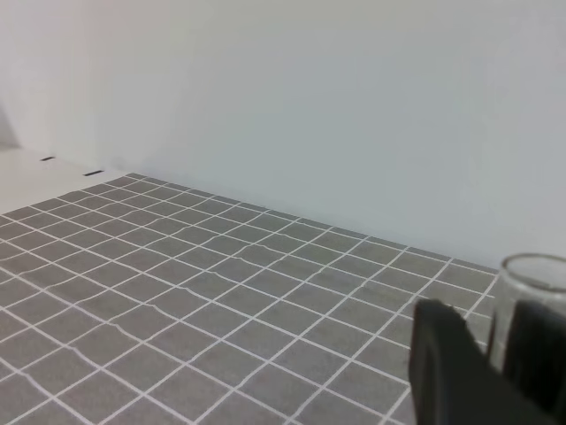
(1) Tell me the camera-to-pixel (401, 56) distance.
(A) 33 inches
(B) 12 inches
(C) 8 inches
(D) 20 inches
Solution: D
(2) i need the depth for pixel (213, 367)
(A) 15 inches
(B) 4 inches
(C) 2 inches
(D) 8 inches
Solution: A
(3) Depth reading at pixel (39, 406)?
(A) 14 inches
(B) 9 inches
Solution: A
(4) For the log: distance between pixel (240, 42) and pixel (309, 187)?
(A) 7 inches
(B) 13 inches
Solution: A
